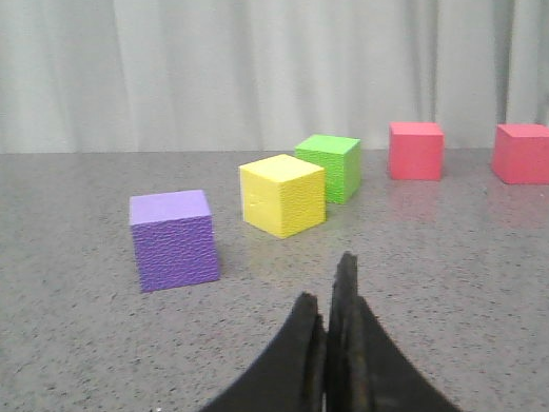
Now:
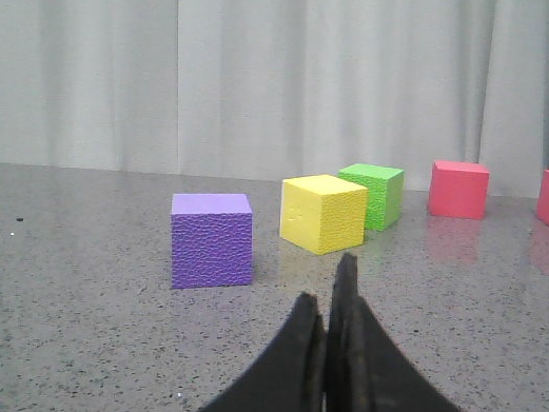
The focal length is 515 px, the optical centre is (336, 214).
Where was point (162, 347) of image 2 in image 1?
[138, 359]
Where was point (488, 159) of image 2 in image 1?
[444, 111]
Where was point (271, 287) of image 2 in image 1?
[238, 281]
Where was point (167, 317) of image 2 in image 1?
[139, 326]
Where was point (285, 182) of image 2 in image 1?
[242, 169]
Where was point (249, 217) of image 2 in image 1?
[208, 219]
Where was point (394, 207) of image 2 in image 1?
[354, 177]
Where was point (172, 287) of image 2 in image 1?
[141, 291]
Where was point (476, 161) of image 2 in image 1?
[432, 115]
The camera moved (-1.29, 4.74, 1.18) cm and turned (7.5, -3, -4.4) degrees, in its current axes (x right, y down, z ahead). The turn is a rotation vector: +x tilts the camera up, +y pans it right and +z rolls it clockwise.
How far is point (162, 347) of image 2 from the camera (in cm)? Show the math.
In image 1: (138, 359)
Lens distortion: small
With the camera's turn undone = (138, 359) rotated by (-7.5, 3, 4.4) degrees = (147, 416)
Disparity in y = 416 - 347 = 69 px
Pixels from centre = 416 - 214 = 202 px
Depth = (focal length * move down - pixels from centre * move ahead) / disparity = (515 * 4.74 - 202 * 1.18) / 69 = (2441.1 - 238.36) / 69 = 2202.74 / 69 = 31.9 cm
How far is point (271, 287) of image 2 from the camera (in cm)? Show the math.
In image 1: (238, 281)
Lens distortion: small
With the camera's turn undone = (238, 281) rotated by (-7.5, 3, 4.4) degrees = (256, 343)
Disparity in y = 343 - 287 = 56 px
Pixels from centre = 343 - 214 = 129 px
Depth = (focal length * move down - pixels from centre * move ahead) / disparity = (515 * 4.74 - 129 * 1.18) / 56 = (2441.1 - 152.22) / 56 = 2288.88 / 56 = 40.9 cm
